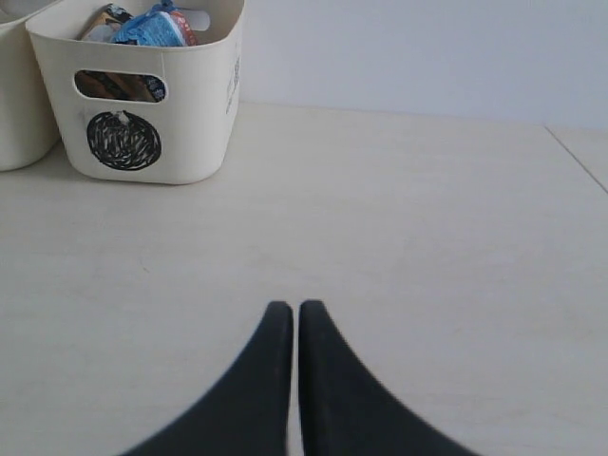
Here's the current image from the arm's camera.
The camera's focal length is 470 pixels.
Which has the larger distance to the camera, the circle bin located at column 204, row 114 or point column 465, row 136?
point column 465, row 136

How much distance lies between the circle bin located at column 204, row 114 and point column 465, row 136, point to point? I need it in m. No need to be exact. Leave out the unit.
0.36

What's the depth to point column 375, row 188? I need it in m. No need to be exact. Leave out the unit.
0.50

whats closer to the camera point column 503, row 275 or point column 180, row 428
point column 180, row 428

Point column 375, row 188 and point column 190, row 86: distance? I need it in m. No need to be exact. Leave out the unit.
0.22

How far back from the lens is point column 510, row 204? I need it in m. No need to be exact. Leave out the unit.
0.49

